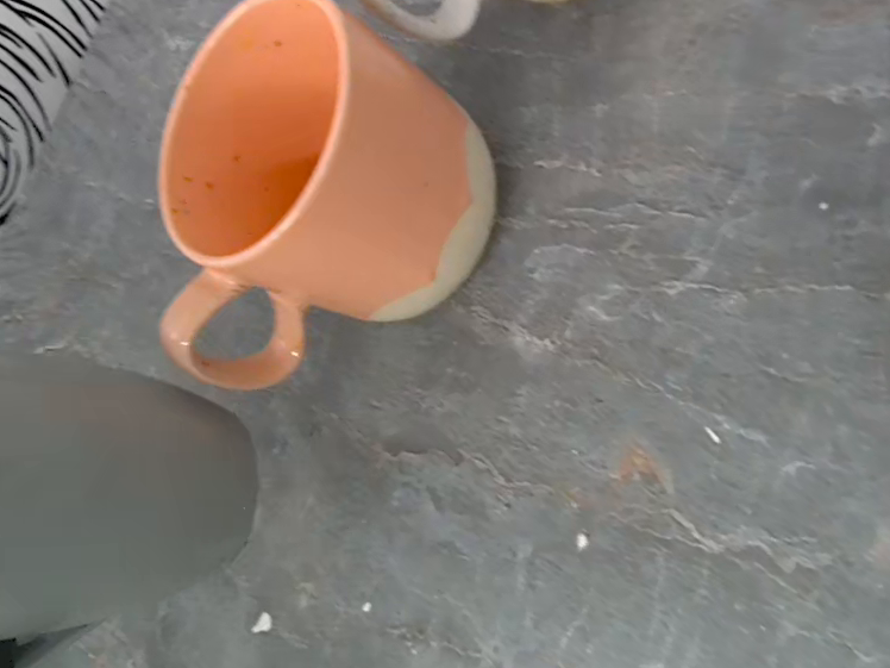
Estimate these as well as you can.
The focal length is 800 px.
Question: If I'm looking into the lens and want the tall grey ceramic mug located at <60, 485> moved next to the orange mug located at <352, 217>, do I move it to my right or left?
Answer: left

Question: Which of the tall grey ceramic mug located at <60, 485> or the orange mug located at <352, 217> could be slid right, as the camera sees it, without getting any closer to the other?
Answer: the orange mug

